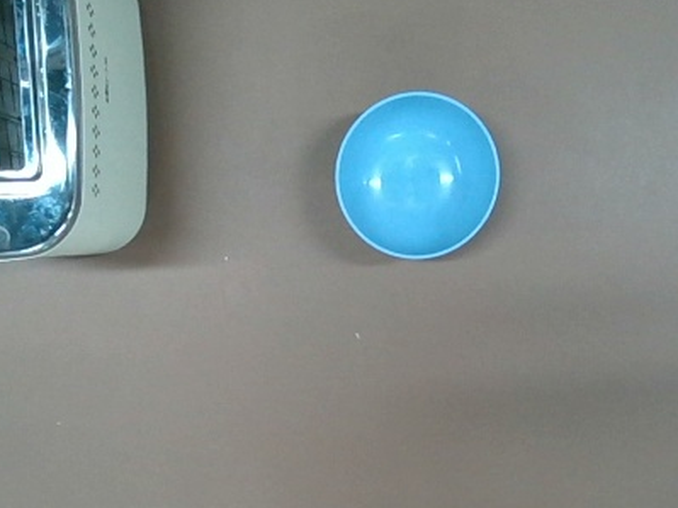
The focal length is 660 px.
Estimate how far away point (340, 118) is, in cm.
58.7
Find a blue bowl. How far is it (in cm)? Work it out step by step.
Pixel: (418, 162)
Endpoints: (417, 92), (417, 259)
Apparent size = 259 - 92 = 167 px
Physical size ≈ 13.7 cm
Depth = focal length · physical size / apparent size = 660 · 13.7 / 167 = 54.1 cm
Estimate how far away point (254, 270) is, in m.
0.605
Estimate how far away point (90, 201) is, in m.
0.446
